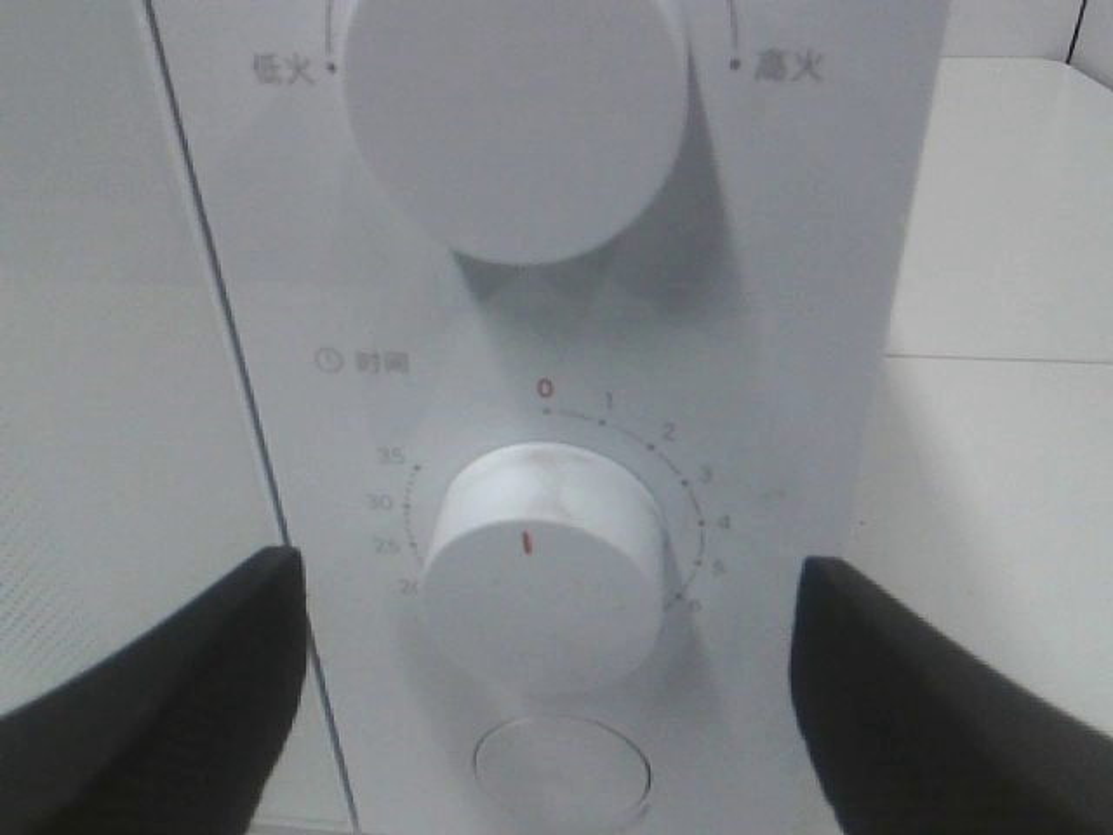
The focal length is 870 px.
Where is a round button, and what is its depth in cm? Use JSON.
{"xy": [560, 766], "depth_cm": 16.9}
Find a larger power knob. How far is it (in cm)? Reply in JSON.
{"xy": [515, 103], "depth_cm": 8.7}
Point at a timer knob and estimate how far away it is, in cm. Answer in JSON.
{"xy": [545, 564], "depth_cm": 12.1}
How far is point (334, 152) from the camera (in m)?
0.11
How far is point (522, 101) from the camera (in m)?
0.09
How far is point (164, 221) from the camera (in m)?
0.12
